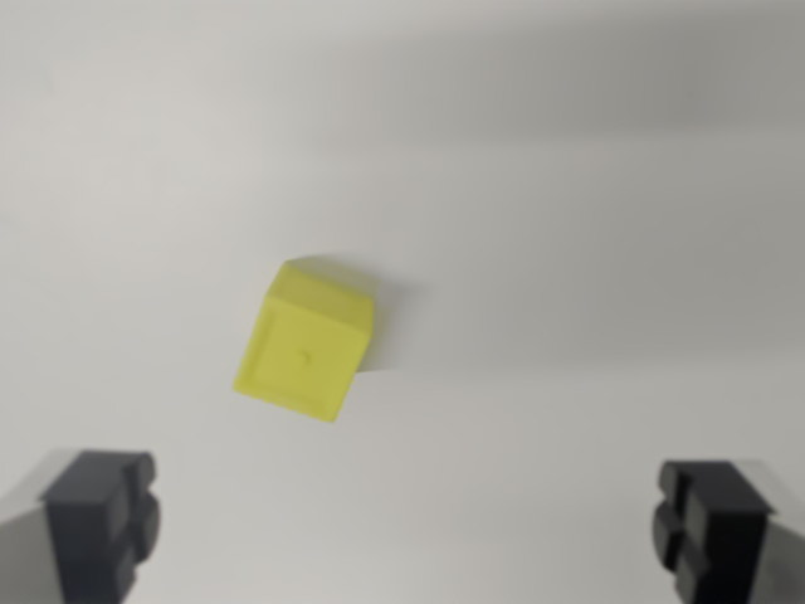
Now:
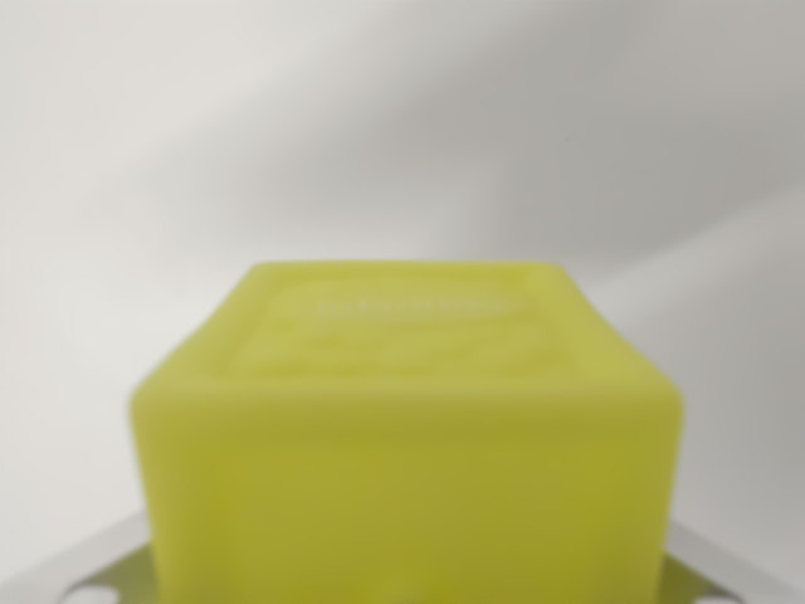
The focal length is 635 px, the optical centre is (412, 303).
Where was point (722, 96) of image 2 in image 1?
[502, 296]
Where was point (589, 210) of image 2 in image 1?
[418, 325]
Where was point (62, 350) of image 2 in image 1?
[92, 286]
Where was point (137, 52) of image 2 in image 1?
[209, 151]
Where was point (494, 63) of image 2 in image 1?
[397, 235]
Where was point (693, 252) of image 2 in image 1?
[462, 366]
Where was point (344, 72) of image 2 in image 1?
[317, 207]
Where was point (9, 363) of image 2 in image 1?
[55, 281]
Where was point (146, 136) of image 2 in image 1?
[195, 194]
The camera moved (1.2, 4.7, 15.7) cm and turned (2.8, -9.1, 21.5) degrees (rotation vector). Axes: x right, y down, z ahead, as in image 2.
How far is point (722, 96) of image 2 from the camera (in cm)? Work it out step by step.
Same point in image 1: (502, 296)
Lens distortion: small
Corrected for the turn = (502, 296) rotated by (-2.8, 9.1, -21.5) degrees = (602, 274)
Parallax in y = 274 − 96 = 178 px
Pixels from centre = 274 − 303 = -29 px
Depth = (focal length × move down − pixels from centre × move ahead) / parallax = (635 × 4.7 − (-29) × 15.7) / 178 = (2984.5 − (-455.3)) / 178 = 3439.8 / 178 = 19.3 cm
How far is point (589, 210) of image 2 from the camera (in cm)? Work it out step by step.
Same point in image 1: (418, 325)
Lens distortion: small
Corrected for the turn = (418, 325) rotated by (-2.8, 9.1, -21.5) degrees = (531, 333)
Parallax in y = 333 − 210 = 123 px
Pixels from centre = 333 − 303 = 30 px
Depth = (focal length × move down − pixels from centre × move ahead) / parallax = (635 × 4.7 − 30 × 15.7) / 123 = (2984.5 − 471) / 123 = 2513.5 / 123 = 20.4 cm
